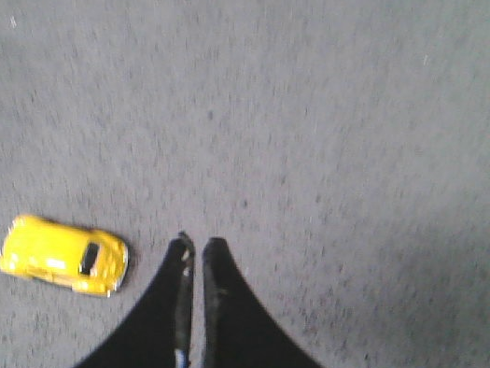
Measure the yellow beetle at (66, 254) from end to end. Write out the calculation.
Real size ≈ 10.4 cm
Endpoints: (4, 239), (125, 269)
Size in pixels = sqrt((125 - 4)^2 + (269 - 239)^2) = 125 px
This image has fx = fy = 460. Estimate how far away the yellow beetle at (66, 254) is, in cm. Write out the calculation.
Depth = focal length * real size / size in pixels = 460 * 10.4 / 125 = 38.3 cm
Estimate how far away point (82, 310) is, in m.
0.368
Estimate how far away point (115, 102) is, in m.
0.453
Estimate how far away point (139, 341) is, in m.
0.072
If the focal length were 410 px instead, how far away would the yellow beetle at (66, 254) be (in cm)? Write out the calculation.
Depth = focal length * real size / size in pixels = 410 * 10.4 / 125 = 34.1 cm
